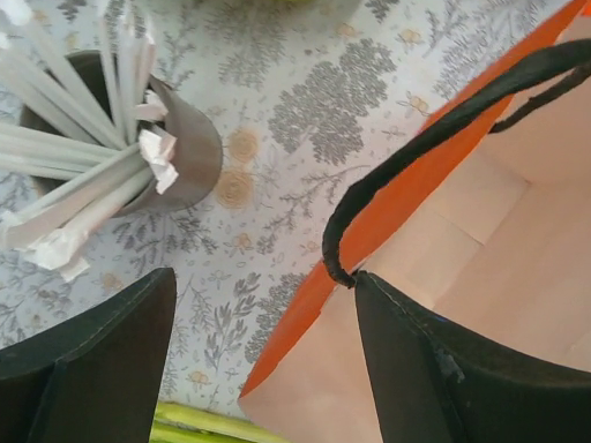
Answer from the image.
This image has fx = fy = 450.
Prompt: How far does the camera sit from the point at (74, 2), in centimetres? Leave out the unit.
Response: 43.2

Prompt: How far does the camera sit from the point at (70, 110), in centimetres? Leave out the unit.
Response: 29.8

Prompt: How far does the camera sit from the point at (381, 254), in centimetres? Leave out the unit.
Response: 43.2

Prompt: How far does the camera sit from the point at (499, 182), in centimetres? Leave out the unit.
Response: 42.3

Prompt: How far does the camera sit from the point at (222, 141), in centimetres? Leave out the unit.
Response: 43.3

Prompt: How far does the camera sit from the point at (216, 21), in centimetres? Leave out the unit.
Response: 42.7

